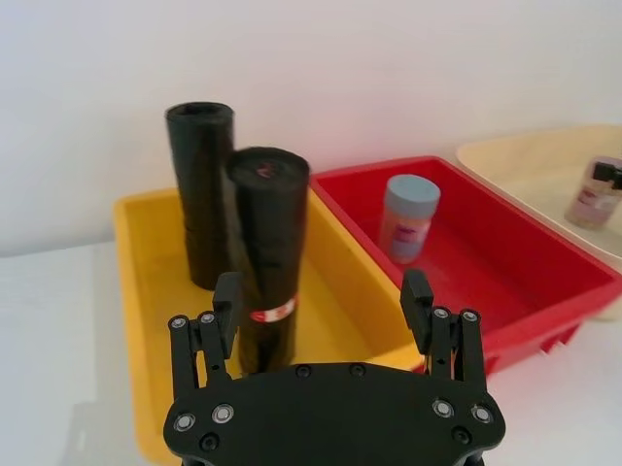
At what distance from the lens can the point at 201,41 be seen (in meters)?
0.337

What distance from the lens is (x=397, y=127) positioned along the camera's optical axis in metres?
0.474

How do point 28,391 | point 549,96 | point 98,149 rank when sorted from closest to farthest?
point 28,391 < point 98,149 < point 549,96

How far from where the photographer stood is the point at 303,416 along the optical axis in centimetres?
10.4

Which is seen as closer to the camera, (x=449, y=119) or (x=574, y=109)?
(x=449, y=119)

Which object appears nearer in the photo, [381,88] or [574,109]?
[381,88]

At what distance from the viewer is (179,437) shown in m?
0.100

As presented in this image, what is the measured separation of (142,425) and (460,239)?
375mm

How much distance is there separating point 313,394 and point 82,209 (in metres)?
0.367

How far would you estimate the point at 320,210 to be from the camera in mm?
354

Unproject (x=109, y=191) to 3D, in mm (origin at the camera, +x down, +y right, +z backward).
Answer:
(-43, -204, -385)

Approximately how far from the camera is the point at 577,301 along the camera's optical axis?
0.276m

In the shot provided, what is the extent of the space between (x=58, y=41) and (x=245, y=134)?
173 millimetres

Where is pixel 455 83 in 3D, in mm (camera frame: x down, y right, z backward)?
(-186, 179, -470)

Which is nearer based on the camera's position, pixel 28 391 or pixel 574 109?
pixel 28 391

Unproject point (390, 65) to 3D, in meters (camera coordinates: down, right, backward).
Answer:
(-0.187, 0.089, -0.422)

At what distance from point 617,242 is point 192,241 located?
497 millimetres

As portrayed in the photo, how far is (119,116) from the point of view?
347 mm

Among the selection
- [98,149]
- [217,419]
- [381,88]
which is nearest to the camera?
[217,419]

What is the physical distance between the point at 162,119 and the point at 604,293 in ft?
1.324

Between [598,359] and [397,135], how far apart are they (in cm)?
31.2

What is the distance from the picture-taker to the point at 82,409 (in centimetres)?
26.4

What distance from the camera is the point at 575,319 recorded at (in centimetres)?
26.4
